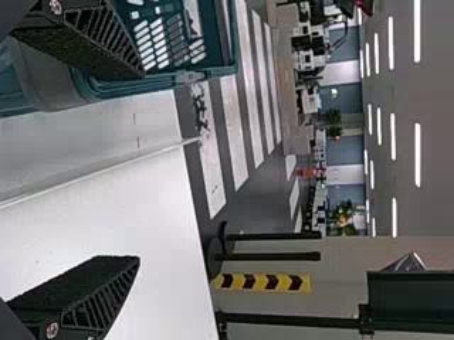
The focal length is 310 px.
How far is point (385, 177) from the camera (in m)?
9.20
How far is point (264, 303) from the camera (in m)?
2.50
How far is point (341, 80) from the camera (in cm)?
1210.5
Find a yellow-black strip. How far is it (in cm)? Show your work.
Position in the image: (260, 282)
Edges: (216, 283), (309, 283)
Apparent size = 309 - 216 = 93 px
True size ≈ 76.6 cm
Depth = focal length × true size / apparent size = 310 × 76.6 / 93 = 255.3 cm
